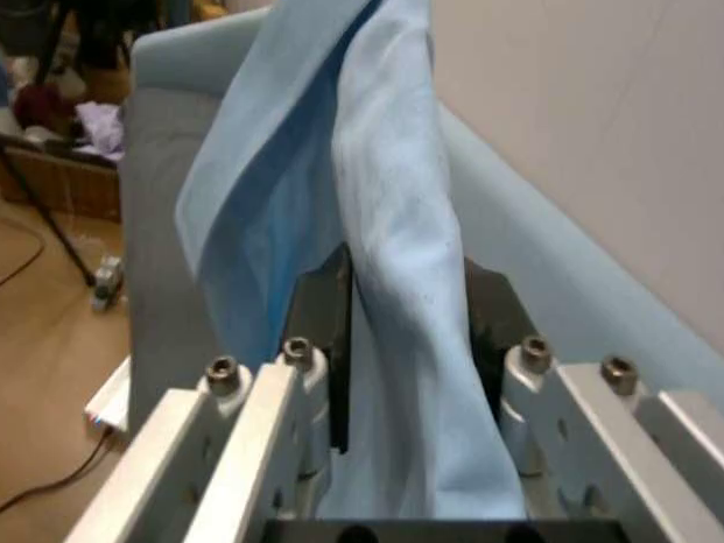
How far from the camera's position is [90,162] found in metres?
1.29

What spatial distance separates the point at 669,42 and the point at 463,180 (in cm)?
38.0

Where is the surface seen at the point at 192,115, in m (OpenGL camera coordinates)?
(-0.549, 0.379, -1.222)

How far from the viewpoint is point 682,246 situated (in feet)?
1.72

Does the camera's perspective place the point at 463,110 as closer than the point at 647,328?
No

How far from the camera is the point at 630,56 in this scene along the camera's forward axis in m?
0.57

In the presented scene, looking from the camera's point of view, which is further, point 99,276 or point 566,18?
point 99,276

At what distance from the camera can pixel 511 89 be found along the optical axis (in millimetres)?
747

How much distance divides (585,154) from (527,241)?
0.473ft

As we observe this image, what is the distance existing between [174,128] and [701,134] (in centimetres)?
122.6

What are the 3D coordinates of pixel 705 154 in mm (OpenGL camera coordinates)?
(451, 115, -498)

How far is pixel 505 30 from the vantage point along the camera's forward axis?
754 millimetres

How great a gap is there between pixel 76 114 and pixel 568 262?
1676 millimetres

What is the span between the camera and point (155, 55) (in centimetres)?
127.5

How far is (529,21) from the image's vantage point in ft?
2.33

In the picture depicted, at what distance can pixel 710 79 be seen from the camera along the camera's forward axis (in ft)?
1.62

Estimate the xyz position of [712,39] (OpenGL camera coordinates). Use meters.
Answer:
(0.453, 0.225, -0.493)

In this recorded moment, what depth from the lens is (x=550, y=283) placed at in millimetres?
663

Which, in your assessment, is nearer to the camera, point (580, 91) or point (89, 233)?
point (580, 91)

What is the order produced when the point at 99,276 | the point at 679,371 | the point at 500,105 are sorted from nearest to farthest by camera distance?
the point at 679,371 < the point at 500,105 < the point at 99,276

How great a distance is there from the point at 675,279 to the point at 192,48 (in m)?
1.40

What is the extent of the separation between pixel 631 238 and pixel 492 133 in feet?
1.01

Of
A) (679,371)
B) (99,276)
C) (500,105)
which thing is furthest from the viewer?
(99,276)
